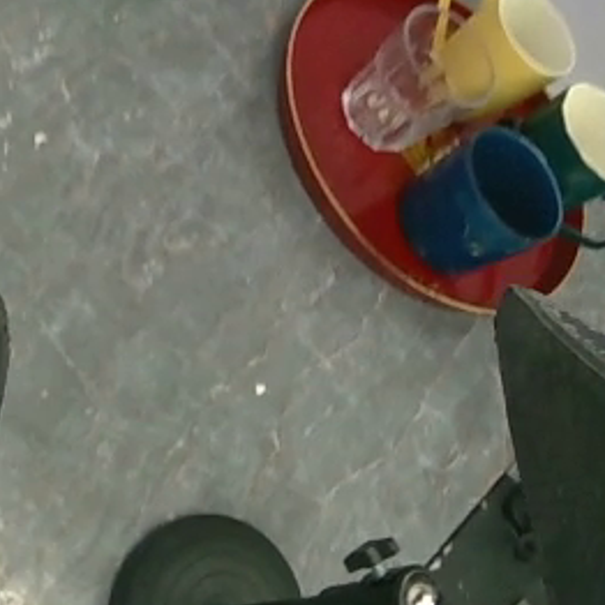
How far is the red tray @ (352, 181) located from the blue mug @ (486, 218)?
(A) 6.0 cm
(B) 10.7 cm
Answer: B
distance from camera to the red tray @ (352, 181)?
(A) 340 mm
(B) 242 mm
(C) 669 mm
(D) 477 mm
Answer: C
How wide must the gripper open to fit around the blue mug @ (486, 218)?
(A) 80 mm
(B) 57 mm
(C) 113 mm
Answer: C
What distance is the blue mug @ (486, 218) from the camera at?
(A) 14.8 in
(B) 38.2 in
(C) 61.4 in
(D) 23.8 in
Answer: D
